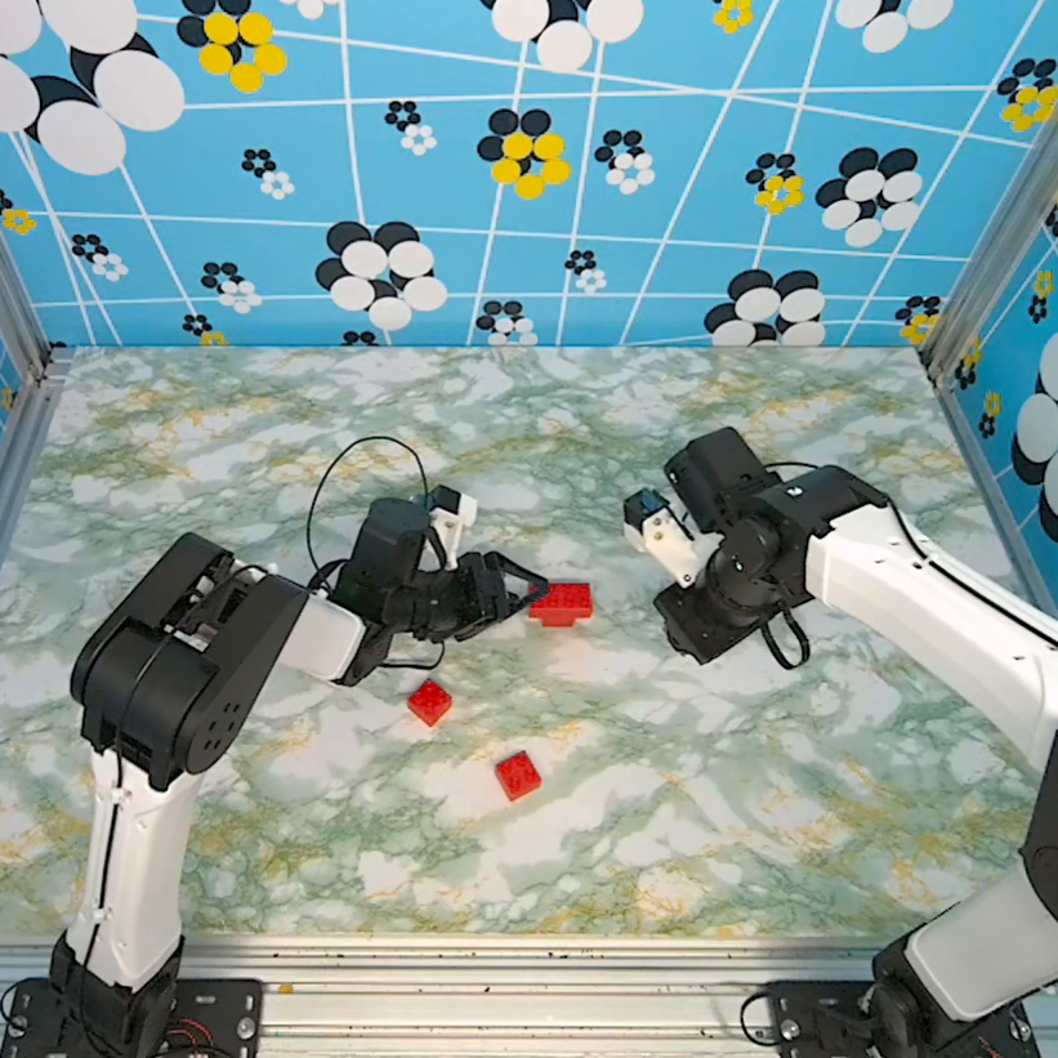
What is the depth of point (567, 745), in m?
0.90
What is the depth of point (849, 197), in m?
1.09
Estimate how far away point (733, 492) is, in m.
0.69
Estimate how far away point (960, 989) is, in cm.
61.5
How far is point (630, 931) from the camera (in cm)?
80.2
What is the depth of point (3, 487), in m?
1.14
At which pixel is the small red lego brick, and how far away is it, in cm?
(519, 779), 86.6 cm
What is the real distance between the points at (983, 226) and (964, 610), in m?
0.77
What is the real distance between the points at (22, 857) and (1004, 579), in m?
1.02
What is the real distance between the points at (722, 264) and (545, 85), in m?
0.34
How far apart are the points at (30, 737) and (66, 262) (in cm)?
56.6
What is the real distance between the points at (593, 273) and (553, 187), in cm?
14.1
